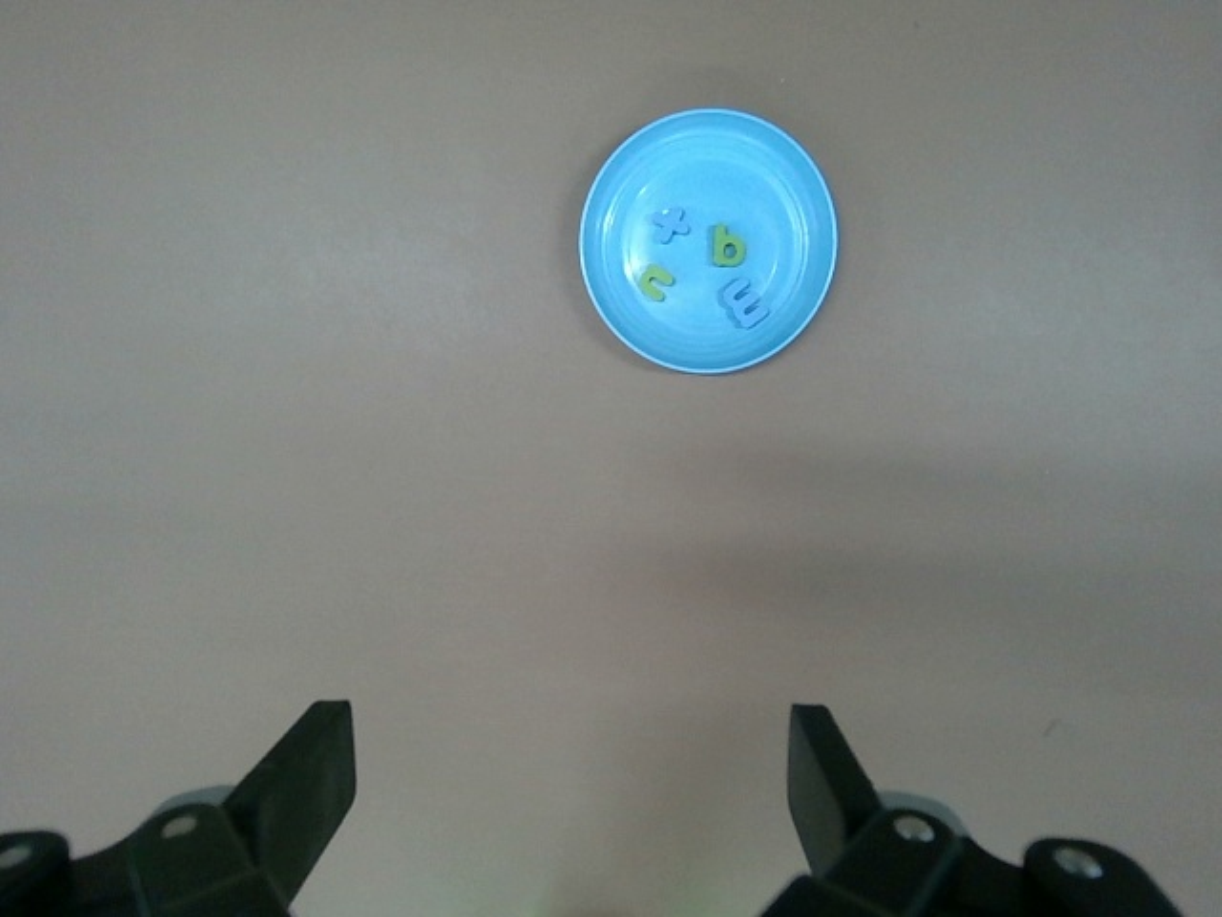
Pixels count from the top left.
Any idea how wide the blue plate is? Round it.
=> approximately 20 centimeters
